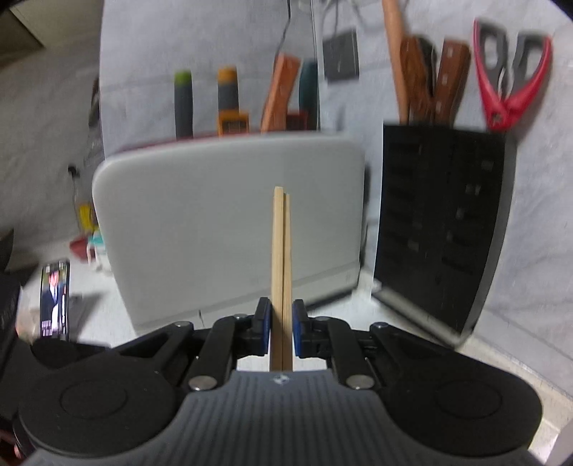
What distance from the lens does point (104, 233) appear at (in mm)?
247

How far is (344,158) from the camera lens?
1.185 ft

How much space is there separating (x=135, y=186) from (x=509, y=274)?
42.5 cm

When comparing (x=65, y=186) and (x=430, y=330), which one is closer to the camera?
(x=430, y=330)

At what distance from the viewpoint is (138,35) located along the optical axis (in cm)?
28.2

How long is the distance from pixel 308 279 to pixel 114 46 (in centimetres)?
49.0

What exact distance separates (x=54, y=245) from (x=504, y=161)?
1130 mm

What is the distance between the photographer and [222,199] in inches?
11.80

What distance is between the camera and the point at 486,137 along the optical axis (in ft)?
0.59

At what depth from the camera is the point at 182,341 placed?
75mm

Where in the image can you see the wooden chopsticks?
(281, 272)

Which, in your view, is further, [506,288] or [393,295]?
[393,295]

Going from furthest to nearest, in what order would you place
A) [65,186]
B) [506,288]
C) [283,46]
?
[65,186], [283,46], [506,288]

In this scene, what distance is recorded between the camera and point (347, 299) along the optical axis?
1.486 ft

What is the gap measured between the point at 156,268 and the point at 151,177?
10.6 centimetres

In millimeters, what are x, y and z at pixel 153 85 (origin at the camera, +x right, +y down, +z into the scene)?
(-198, -241, 329)

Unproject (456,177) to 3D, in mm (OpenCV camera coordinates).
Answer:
(176, -65, 224)

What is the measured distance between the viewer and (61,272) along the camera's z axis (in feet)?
1.26
